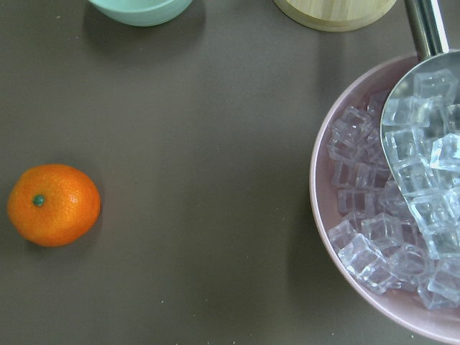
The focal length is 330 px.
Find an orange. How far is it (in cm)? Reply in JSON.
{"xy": [53, 206], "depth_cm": 27.5}
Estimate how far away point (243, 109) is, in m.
0.343
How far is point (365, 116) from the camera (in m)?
0.270
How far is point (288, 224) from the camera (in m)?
0.318
